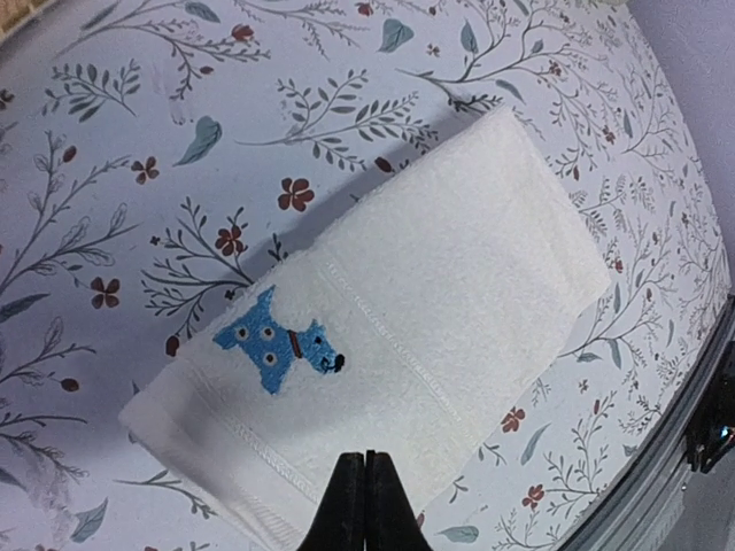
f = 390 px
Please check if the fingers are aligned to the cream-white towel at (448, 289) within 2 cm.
No.
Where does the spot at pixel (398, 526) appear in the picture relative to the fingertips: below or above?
Below.
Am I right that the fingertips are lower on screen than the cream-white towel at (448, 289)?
Yes.
